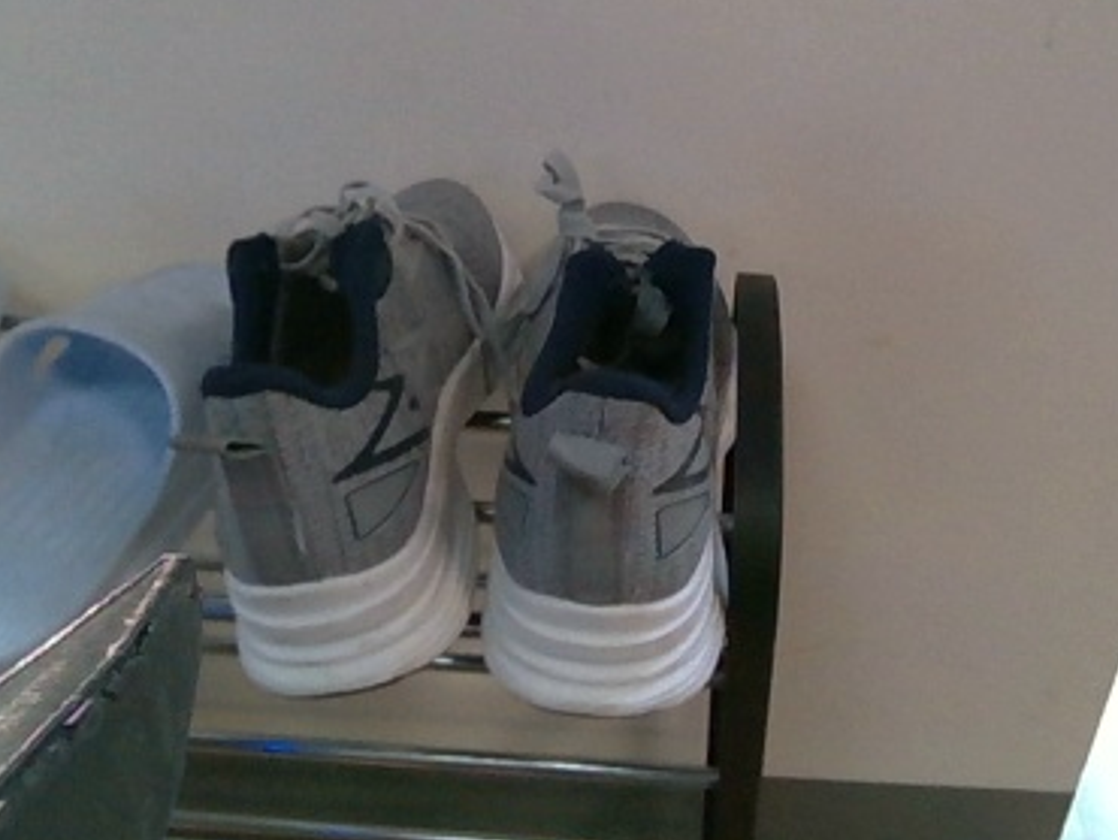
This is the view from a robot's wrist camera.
In real life, the sneakers @ (x=348, y=442) is about 192 millimeters long.
Along the camera's viewing axis, the sneakers @ (x=348, y=442) is 393 millimeters out.
The span of the sneakers @ (x=348, y=442) from edge to edge is 89 millimeters.
